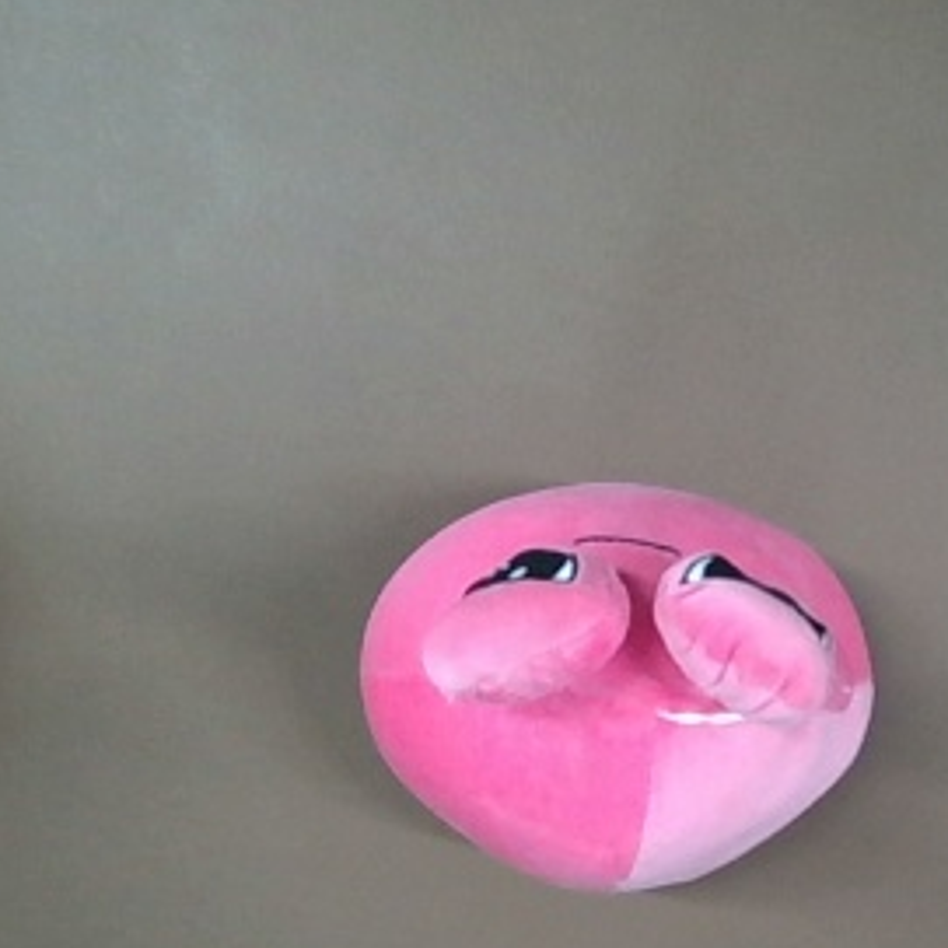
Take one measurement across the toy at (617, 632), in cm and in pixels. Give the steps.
True size ≈ 13.6 cm
Edge pixels: (617, 487), (617, 890)
Apparent size = 890 - 487 = 403 px
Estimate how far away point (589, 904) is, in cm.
58.3
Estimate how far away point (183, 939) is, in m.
0.59
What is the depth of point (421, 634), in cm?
44.6
